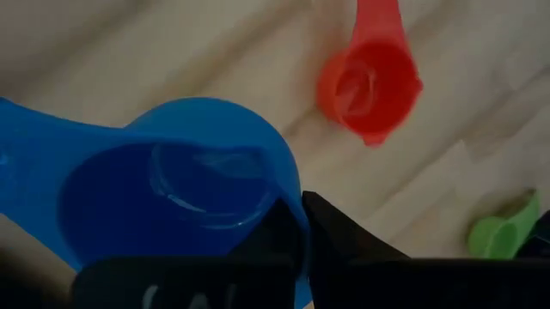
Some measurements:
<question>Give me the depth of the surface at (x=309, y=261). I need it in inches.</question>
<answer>3.5in</answer>
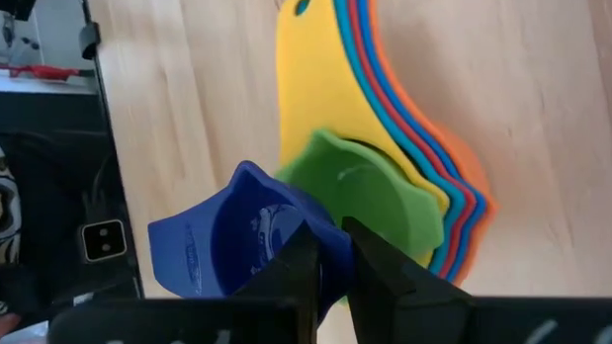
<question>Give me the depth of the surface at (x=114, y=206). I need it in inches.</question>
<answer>15.6in</answer>
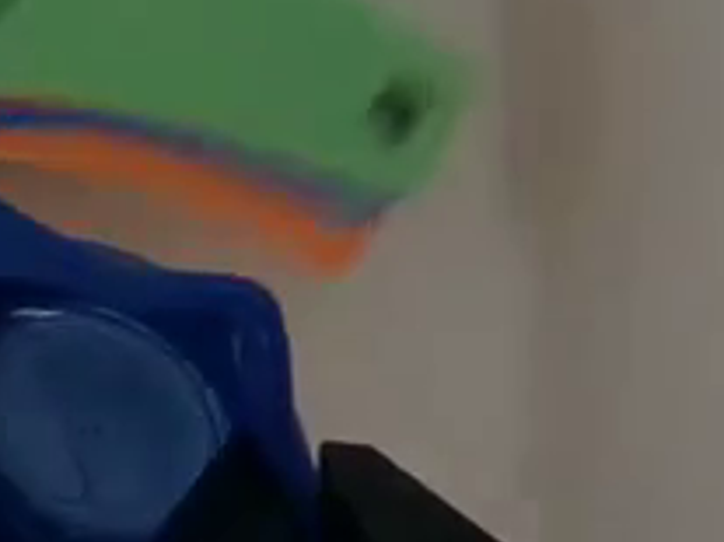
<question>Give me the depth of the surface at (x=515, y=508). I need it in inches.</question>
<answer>10.3in</answer>
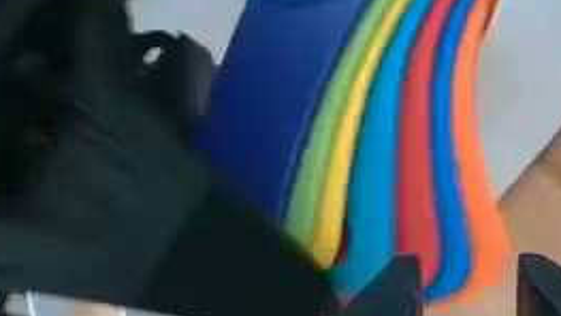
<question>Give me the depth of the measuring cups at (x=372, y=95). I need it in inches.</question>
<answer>5.8in</answer>
